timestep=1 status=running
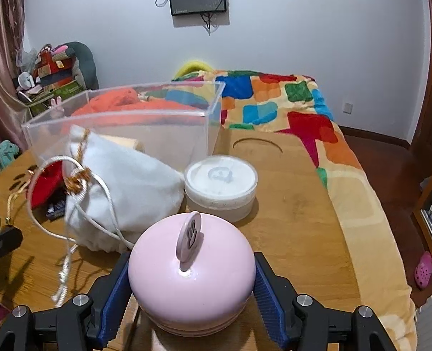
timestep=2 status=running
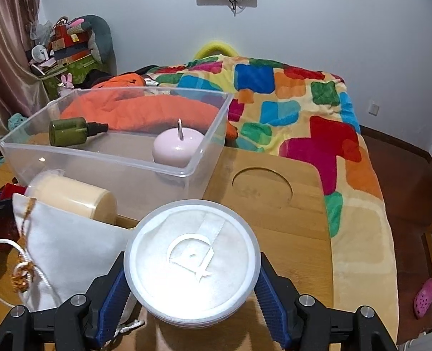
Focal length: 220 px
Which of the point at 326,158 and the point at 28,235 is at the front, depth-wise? point at 28,235
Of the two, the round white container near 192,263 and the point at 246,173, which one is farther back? point at 246,173
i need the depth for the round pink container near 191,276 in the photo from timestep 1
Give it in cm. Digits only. 8.0
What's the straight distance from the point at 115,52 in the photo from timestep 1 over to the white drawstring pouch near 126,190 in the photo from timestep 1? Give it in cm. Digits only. 188.6
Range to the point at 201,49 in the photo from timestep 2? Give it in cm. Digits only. 146.9
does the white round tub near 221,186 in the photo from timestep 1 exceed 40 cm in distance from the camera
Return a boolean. False
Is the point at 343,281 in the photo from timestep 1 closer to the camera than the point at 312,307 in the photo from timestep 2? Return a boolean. False
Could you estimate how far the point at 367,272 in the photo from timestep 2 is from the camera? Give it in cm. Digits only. 27.6
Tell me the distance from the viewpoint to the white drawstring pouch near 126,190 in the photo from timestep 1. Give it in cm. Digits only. 13.5
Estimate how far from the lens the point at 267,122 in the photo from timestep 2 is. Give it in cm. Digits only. 61.5
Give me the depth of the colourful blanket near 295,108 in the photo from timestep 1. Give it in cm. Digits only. 66.4
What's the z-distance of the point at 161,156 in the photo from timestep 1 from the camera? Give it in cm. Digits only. 22.2
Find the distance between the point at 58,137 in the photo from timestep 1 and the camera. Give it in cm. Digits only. 21.9
